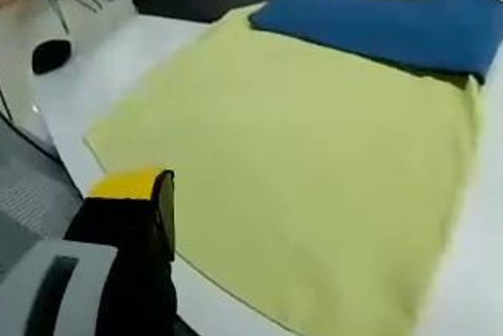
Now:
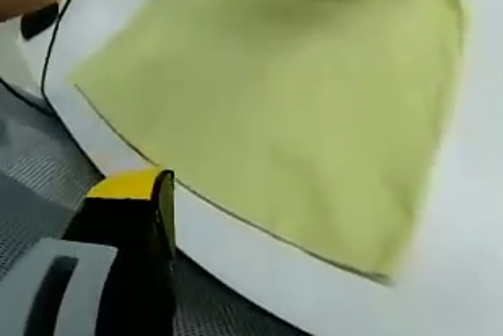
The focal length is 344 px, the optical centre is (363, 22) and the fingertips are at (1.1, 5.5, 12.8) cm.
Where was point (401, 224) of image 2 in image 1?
[404, 323]
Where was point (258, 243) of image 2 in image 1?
[262, 328]
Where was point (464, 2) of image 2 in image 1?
[479, 104]
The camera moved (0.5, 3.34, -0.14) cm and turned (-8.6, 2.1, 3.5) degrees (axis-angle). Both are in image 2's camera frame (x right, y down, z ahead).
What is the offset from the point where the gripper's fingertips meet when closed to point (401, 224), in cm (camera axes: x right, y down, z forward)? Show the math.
Same point in image 1: (404, 323)
Lens distortion: too large to triangulate
Depth ≈ 16.4 cm
Right of the camera ≈ 2.0 cm
Down from the camera ≈ 11.0 cm
Offset = (right, down, depth) − fingertips = (2.0, 11.0, 16.4) − (1.1, 5.5, 12.8) = (0.9, 5.5, 3.6) cm
Would closing now pinch that exact spot? no
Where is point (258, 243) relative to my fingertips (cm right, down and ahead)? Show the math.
Same point in image 1: (262, 328)
Lens distortion: too large to triangulate
Depth ≈ 16.2 cm
Right of the camera ≈ -6.1 cm
Down from the camera ≈ 12.8 cm
Offset = (right, down, depth) − fingertips = (-6.1, 12.8, 16.2) − (1.1, 5.5, 12.8) = (-7.2, 7.3, 3.4) cm
Would closing now pinch that exact spot? no
